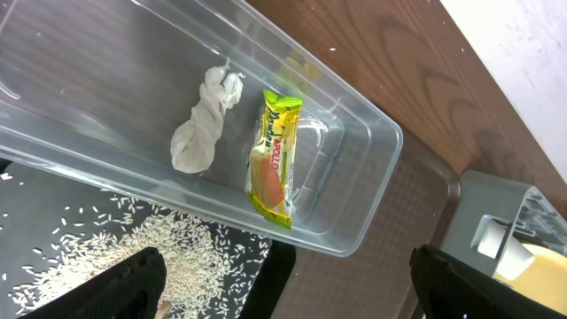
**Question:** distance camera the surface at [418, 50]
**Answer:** Looks like 41.3 centimeters.

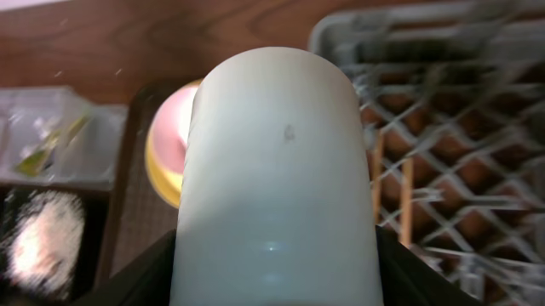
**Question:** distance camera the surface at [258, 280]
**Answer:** Looks like 6.6 centimeters.

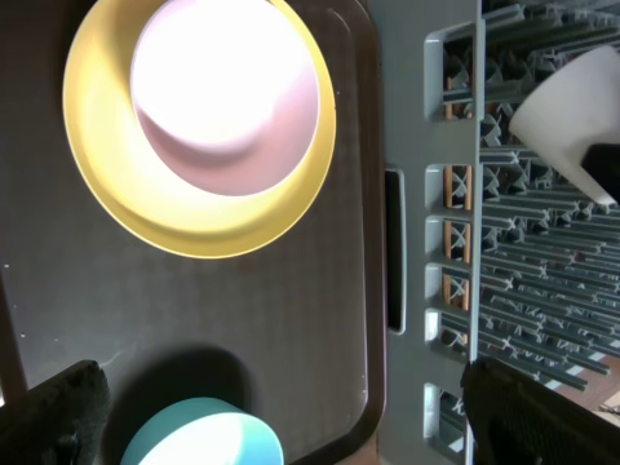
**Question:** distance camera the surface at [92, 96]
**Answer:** Looks like 23.3 centimeters.

